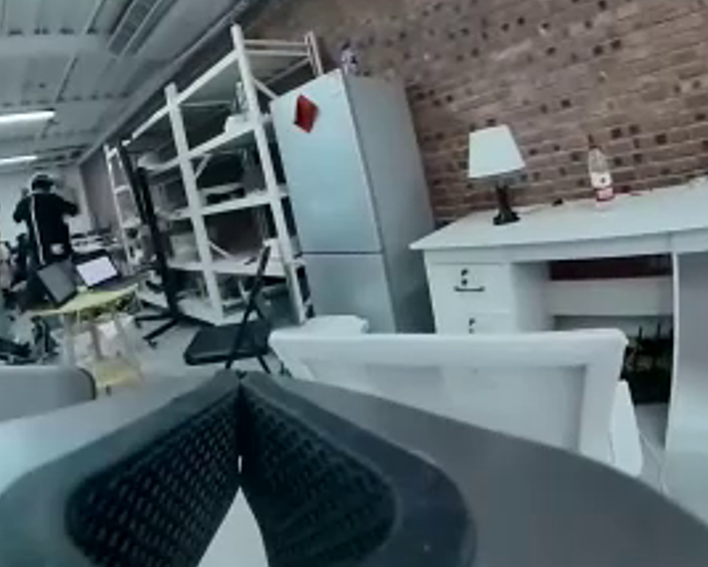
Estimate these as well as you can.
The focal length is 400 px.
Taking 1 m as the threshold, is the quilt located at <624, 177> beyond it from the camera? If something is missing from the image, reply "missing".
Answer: missing
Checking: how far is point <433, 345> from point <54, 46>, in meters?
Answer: 3.84
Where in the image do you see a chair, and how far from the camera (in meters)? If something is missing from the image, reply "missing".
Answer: <475, 385>, 0.50 m
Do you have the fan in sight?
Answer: no
